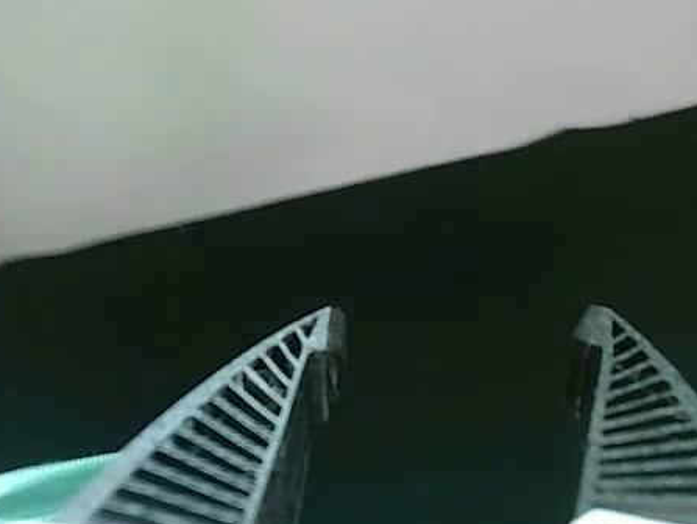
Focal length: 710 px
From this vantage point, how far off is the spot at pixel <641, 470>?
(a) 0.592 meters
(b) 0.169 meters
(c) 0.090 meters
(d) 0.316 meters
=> (c)
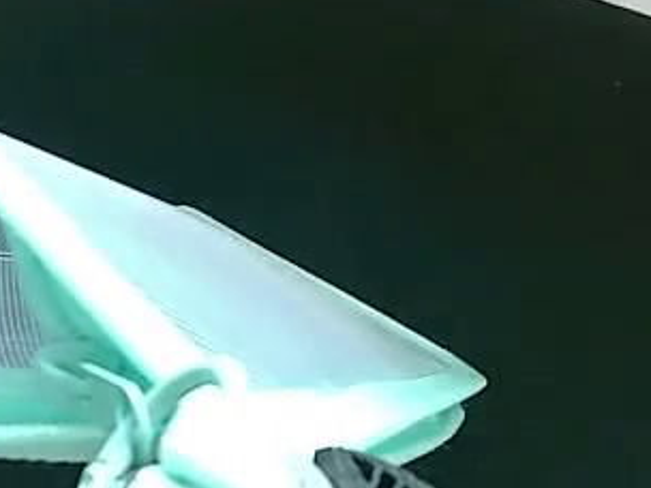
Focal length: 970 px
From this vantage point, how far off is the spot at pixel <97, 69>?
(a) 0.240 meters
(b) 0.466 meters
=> (b)
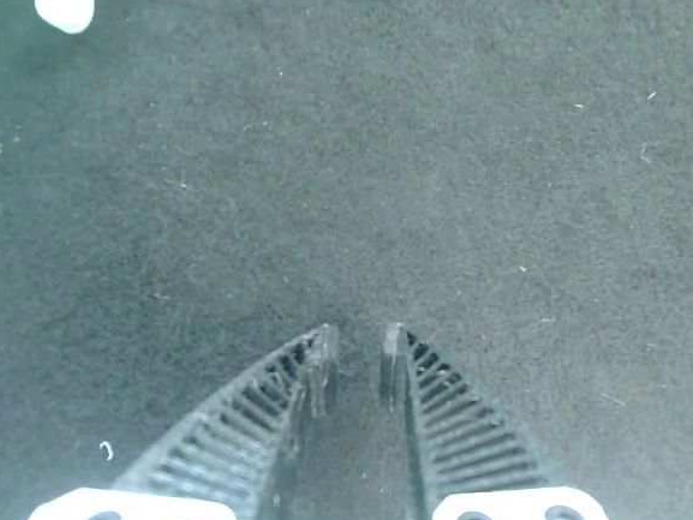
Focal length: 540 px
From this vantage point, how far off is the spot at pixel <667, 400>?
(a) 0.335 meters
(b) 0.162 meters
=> (b)
